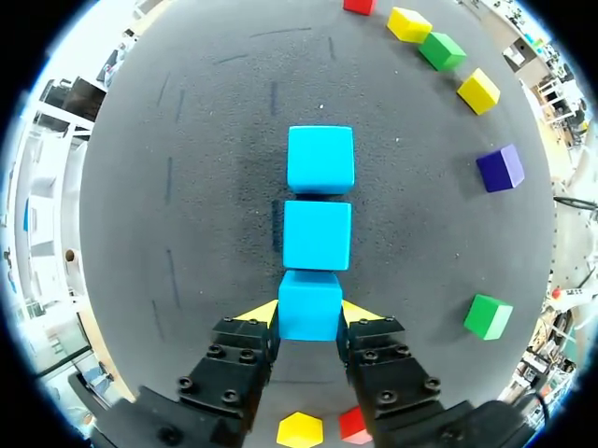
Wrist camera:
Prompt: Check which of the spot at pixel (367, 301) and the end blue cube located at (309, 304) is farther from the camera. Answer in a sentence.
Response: In terms of distance to the camera, between the spot at pixel (367, 301) and the end blue cube located at (309, 304) the larger belongs to the spot at pixel (367, 301).

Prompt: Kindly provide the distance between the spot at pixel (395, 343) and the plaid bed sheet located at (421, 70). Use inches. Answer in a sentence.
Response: No plaid bed sheet in view, so I can't say.

